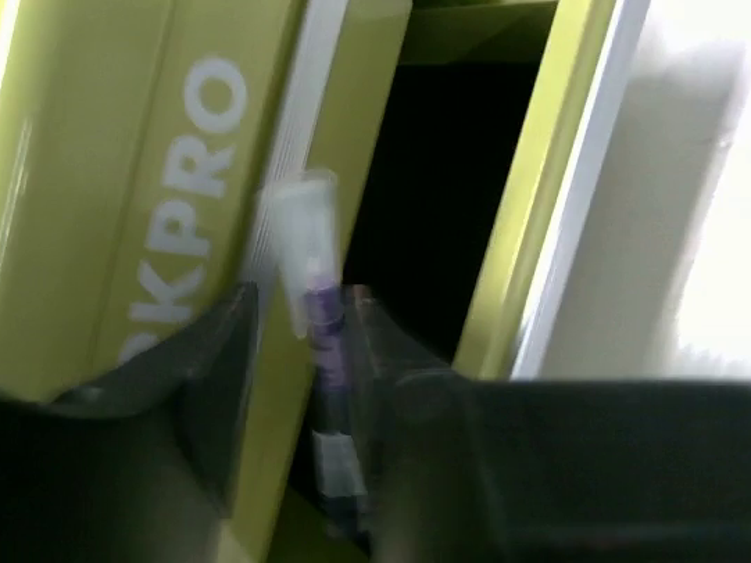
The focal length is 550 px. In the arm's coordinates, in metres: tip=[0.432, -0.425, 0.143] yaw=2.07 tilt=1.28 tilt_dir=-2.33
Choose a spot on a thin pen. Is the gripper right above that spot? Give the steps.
Thin pen: pixel (318, 300)
Where the gripper would land: (299, 296)
Offset right in the picture ~ 0.007 m
Offset up in the picture ~ -0.002 m
Picture right, in the arm's axes = (cos(yaw), sin(yaw)) = (cos(2.07), sin(2.07)) = (-0.479, 0.878)
Picture up, in the arm's axes = (-sin(yaw), cos(yaw)) = (-0.878, -0.479)
Move = offset right * picture right + offset up * picture up = 0.007 * (-0.479, 0.878) + (-0.002) * (-0.878, -0.479) = (-0.002, 0.007) m
Goal = tip + move = (0.432, -0.425) + (-0.002, 0.007) = (0.430, -0.418) m
Length of the move = sqrt((-0.002)**2 + 0.007**2) = 0.007 m
Lined up (within 0.02 m)? 0.007 < 0.02, so yes
